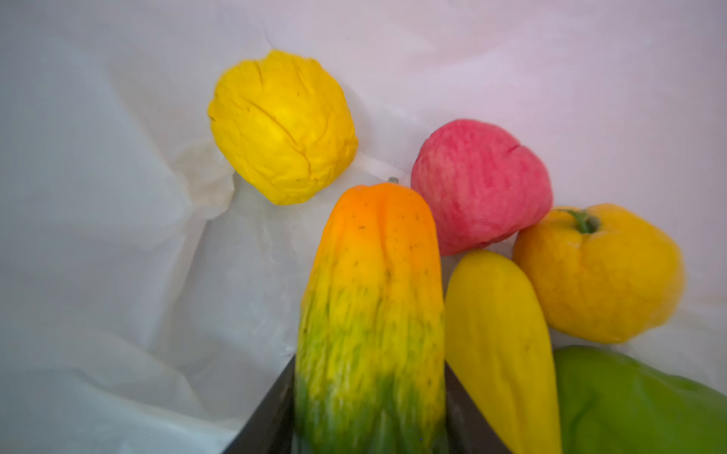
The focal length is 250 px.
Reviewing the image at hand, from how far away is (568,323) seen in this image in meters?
0.126

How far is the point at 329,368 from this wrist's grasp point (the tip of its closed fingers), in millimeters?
35

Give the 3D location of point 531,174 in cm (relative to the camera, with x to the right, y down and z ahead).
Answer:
(7.6, -2.0, 11.6)

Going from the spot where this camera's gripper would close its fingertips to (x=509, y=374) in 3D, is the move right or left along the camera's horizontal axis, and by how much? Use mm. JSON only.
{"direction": "right", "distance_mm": 60}

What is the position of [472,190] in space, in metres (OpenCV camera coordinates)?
(0.048, -0.013, 0.114)

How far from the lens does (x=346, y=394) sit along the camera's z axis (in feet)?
0.200

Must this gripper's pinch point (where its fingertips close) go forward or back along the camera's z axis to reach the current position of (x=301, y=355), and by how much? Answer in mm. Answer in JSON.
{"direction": "back", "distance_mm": 24}

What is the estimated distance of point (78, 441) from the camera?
0.123 metres

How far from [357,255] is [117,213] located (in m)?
0.170

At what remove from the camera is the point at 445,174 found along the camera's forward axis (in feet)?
0.395

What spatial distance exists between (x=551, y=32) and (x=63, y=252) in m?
0.409

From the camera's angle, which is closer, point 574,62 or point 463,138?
point 463,138

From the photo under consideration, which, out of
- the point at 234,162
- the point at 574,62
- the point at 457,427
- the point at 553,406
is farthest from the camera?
the point at 574,62

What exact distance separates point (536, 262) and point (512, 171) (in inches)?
1.93

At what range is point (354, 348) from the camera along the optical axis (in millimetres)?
64

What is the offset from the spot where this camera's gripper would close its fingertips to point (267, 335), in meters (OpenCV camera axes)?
(-0.054, 0.010, 0.050)

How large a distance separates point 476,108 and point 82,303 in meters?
0.285

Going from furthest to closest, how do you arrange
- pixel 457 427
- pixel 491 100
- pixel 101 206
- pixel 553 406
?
pixel 491 100
pixel 101 206
pixel 553 406
pixel 457 427

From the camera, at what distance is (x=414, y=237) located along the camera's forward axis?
81mm

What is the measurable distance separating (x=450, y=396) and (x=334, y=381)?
0.110 ft

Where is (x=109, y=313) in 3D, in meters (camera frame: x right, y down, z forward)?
(-0.141, 0.048, 0.140)

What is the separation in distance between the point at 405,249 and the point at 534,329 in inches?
3.06

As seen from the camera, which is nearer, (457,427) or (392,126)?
(457,427)

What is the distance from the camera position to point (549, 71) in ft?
0.745

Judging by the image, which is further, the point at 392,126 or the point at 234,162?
the point at 392,126

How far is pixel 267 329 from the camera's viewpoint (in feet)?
0.476

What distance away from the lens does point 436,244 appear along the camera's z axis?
0.284 feet
